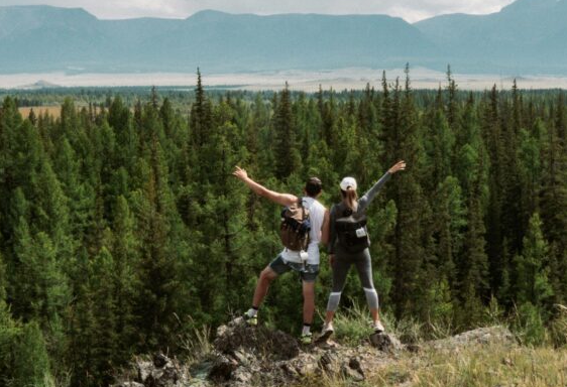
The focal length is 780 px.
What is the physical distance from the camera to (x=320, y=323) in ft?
104

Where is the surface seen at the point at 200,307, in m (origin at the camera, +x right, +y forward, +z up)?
(-5.04, 47.31, -6.96)

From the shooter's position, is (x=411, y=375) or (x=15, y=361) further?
(x=15, y=361)

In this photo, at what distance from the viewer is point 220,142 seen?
4904 centimetres

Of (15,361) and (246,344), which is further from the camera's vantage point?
(15,361)

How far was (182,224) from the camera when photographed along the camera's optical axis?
6515 centimetres

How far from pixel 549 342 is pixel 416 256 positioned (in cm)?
4919

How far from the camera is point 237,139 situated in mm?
53610

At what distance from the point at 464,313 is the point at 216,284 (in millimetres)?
17221

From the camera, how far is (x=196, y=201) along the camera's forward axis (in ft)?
161

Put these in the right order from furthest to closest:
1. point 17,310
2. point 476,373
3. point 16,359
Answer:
1. point 17,310
2. point 16,359
3. point 476,373

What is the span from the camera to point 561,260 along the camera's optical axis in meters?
70.0

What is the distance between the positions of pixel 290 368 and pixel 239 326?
1826 mm

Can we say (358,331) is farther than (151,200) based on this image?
No

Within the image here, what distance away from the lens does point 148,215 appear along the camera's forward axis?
55.8 m

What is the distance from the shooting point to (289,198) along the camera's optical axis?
12011mm

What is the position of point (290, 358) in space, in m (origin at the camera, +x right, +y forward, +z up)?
(0.10, 11.66, -2.48)

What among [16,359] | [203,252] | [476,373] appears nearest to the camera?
[476,373]

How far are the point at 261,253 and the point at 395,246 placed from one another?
55.7 ft

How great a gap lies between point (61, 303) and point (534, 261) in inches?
1650

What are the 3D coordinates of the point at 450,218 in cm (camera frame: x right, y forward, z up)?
(1670, 7765, -248)

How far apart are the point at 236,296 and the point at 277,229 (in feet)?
18.2

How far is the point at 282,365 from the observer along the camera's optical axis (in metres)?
11.0
